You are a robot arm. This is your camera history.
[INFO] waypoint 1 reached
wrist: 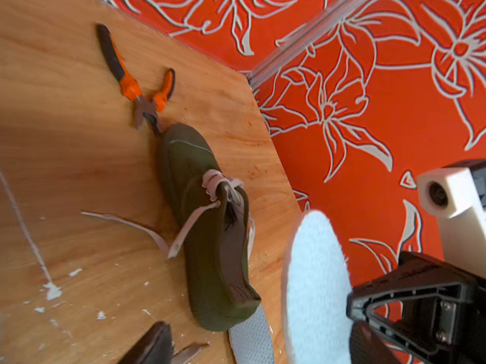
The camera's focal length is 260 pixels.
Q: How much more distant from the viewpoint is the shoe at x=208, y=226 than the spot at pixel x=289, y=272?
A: 15.4 cm
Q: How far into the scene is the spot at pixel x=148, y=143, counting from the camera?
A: 36.5 cm
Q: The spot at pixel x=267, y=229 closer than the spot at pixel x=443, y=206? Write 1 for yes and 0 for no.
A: 0
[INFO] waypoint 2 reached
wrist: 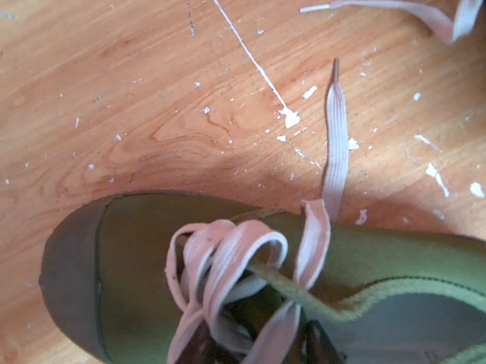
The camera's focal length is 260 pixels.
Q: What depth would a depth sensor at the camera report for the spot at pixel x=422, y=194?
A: 15.7 cm
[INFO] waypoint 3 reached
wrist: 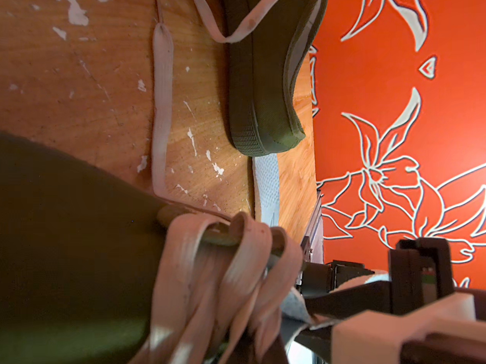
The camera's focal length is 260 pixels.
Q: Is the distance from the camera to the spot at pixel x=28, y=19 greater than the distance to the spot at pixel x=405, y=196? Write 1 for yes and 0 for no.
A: 0
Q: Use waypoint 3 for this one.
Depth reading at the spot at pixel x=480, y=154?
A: 56.8 cm
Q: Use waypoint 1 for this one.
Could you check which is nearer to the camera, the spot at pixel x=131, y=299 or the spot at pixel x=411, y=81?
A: The spot at pixel x=131, y=299
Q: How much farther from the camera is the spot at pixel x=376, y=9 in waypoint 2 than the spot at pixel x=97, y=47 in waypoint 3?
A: 3.1 cm
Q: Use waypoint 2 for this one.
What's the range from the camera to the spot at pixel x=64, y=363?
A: 18.0 cm
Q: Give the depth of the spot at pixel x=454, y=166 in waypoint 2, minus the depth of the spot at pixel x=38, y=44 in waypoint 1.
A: -14.9 cm
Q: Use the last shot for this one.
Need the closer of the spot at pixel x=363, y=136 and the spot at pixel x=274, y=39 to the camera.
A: The spot at pixel x=274, y=39
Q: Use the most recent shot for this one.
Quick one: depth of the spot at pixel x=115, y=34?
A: 14.8 cm
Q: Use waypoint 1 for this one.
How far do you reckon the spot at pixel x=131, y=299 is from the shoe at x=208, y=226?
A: 10.1 cm
